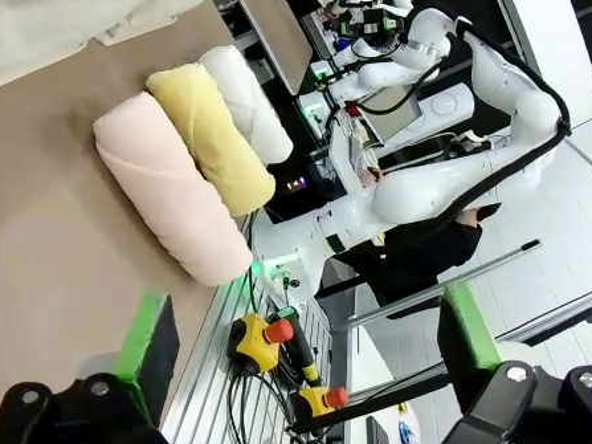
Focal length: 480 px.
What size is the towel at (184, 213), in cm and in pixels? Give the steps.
True size ≈ 21.0 cm
Opposite edges: (115, 109), (229, 280)
Size in pixels = sqrt((229 - 115)^2 + (280 - 109)^2) = 206 px
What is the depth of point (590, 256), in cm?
290.8
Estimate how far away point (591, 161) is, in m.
3.67
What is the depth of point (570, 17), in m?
4.00
